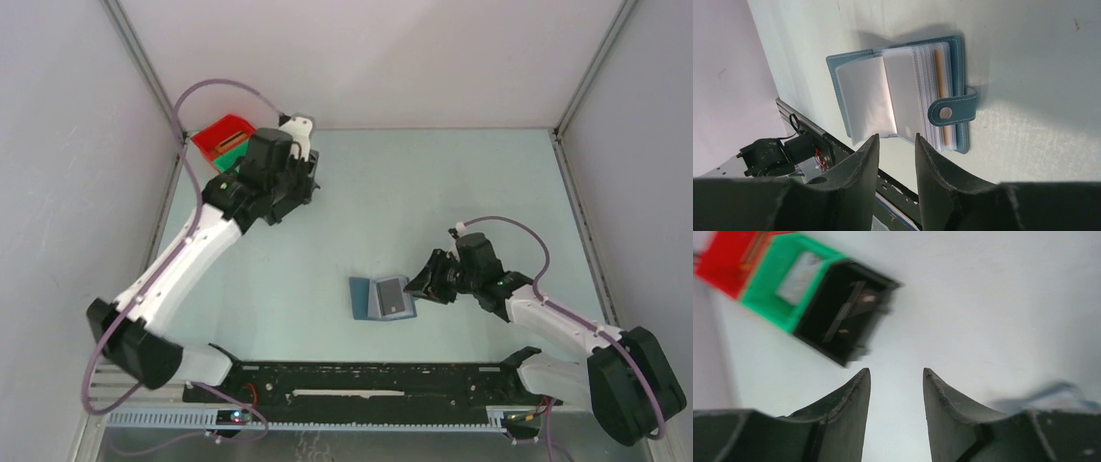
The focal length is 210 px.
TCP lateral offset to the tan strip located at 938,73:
right by 1.3 inches
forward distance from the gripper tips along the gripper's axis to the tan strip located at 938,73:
2.0 inches
